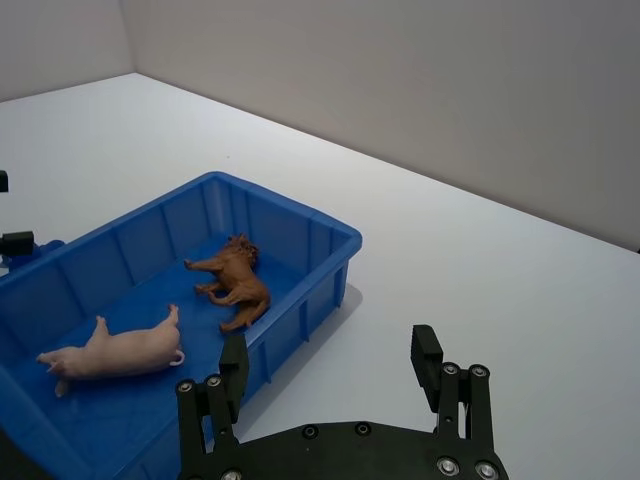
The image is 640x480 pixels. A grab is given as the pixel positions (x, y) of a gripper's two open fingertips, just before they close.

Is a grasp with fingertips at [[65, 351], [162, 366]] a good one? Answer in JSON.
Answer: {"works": false, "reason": "finger_hits_object"}

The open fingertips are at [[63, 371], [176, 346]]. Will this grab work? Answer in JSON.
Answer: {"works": false, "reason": "too_narrow"}

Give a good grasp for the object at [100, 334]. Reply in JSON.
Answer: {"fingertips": [[111, 408], [130, 317]]}

